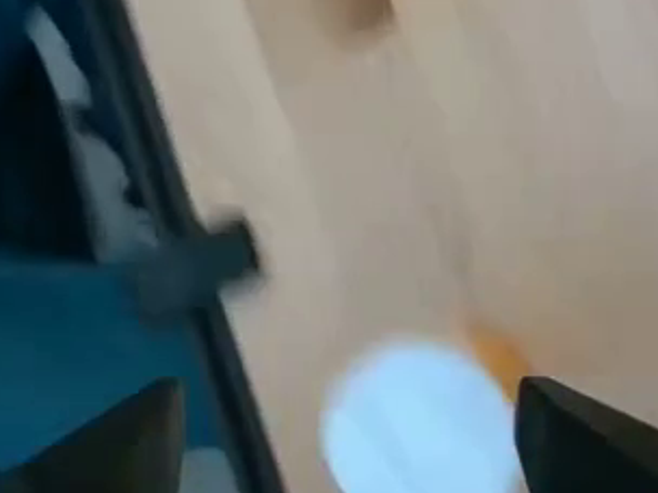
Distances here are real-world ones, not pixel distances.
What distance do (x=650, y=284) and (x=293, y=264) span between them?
4.42 inches

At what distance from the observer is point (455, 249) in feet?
0.740

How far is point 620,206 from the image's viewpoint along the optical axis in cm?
20.8

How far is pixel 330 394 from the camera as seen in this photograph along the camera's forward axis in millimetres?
243

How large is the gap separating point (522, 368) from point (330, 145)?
0.096m

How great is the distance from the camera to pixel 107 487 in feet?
0.230

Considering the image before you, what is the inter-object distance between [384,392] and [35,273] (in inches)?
17.27

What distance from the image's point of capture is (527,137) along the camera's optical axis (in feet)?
0.711

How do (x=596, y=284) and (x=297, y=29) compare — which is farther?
(x=297, y=29)

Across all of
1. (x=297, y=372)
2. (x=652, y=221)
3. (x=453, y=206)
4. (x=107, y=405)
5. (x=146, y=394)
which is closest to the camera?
(x=146, y=394)

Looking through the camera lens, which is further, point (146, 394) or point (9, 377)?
point (9, 377)

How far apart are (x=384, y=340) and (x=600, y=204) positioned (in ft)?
0.258

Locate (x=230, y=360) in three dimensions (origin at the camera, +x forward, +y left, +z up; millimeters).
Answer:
(258, 37, -42)

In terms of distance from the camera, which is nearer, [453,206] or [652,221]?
[652,221]

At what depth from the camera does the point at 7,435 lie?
539 millimetres

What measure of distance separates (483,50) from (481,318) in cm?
8.3

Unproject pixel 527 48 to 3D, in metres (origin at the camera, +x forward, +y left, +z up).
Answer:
(0.216, -0.058, 0.059)

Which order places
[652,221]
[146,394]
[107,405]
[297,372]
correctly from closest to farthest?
1. [146,394]
2. [652,221]
3. [297,372]
4. [107,405]

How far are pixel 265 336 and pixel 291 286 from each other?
0.070 feet

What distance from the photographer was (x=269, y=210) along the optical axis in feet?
0.823

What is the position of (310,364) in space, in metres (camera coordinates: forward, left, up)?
(0.246, 0.007, -0.042)

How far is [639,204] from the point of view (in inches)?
8.10

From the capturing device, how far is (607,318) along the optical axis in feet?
0.687
